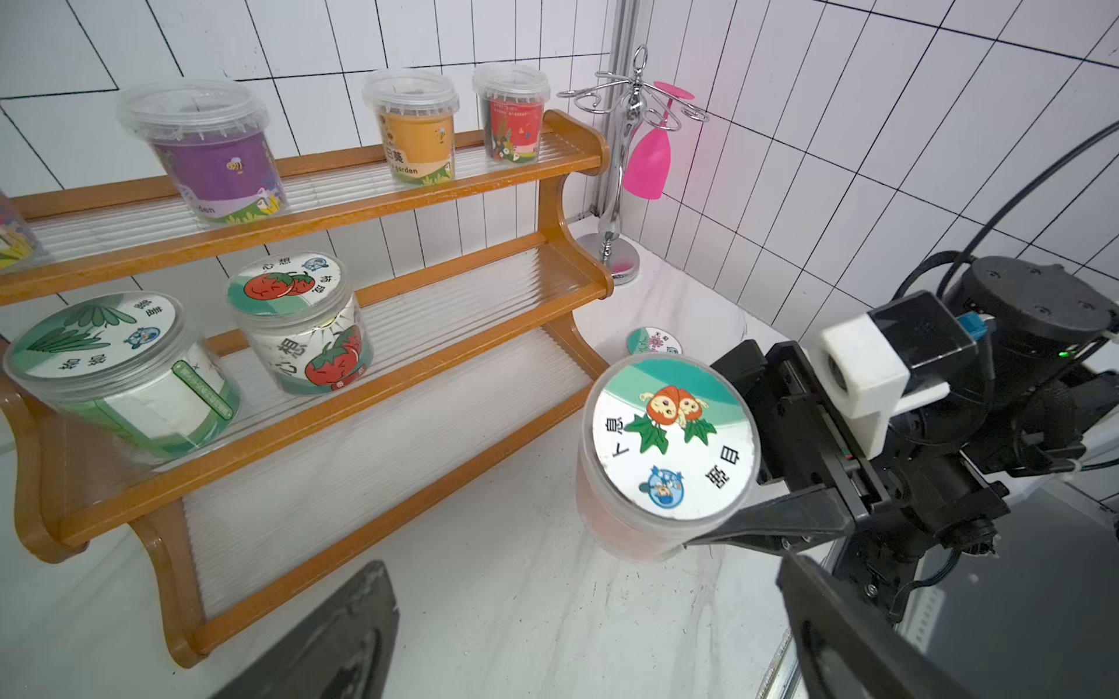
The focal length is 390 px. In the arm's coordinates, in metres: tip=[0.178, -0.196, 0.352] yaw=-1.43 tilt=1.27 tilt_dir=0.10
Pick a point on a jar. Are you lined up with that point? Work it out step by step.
Jar: pixel (672, 442)
Going straight down, the gripper lands: below the picture
Offset right in the picture ≈ 0.048 m
Offset up in the picture ≈ 0.065 m
Picture right, in the arm's axes = (cos(yaw), sin(yaw)) = (cos(-1.43), sin(-1.43)) = (0.140, -0.990)
Picture up, in the arm's axes = (-sin(yaw), cos(yaw)) = (0.990, 0.140)
Move = offset right × picture right + offset up × picture up = 0.048 × (0.140, -0.990) + 0.065 × (0.990, 0.140) = (0.071, -0.038) m
Target = tip + move = (0.178, -0.196) + (0.071, -0.038) = (0.249, -0.234) m
Length of the move = √(0.071² + (-0.038)²) = 0.081 m
Lined up (within 0.02 m)? 0.081 ≥ 0.02, so no
